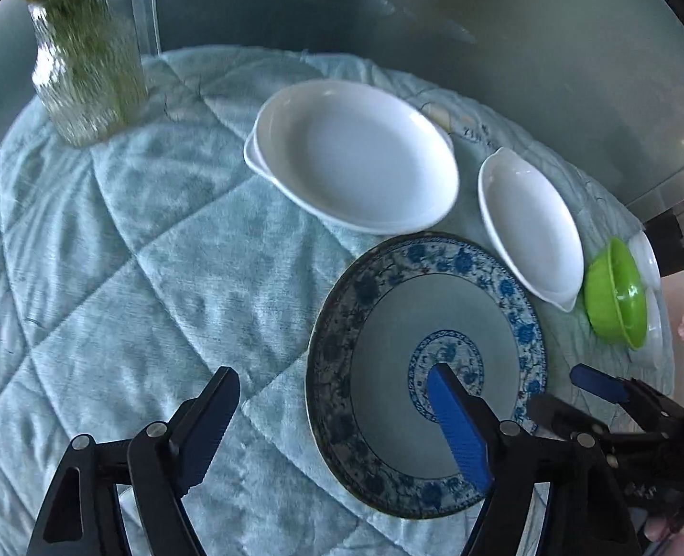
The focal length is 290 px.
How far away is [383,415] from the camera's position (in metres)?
0.14

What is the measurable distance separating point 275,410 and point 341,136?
0.18m

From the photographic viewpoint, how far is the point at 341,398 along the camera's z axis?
0.459ft

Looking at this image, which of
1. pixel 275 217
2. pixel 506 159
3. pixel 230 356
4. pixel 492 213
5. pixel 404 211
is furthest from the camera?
pixel 506 159

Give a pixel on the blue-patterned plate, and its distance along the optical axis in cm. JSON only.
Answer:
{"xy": [428, 320], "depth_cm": 17.0}

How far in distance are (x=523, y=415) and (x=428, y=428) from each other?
3.27 inches

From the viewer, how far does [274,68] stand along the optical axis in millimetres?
202

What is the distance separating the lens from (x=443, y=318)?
17.3 cm

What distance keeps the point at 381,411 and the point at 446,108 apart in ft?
0.84

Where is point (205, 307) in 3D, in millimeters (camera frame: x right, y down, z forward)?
(-71, 15, 141)

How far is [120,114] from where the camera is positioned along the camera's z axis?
6.14 inches

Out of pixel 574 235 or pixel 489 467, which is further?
pixel 574 235

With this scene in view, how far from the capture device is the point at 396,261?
0.558ft

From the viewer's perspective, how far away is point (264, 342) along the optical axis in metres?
0.14

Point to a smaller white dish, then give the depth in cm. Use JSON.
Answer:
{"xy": [528, 224], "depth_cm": 22.5}

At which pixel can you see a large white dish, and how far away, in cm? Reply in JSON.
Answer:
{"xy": [356, 153], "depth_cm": 19.7}

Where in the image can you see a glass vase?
(83, 82)

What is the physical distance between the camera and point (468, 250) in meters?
0.18

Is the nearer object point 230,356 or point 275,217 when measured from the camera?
point 230,356

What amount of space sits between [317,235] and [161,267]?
0.09m

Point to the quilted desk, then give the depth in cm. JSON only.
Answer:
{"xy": [117, 268], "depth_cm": 13.3}

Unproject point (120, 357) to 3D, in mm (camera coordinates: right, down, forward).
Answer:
(-118, 41, 120)
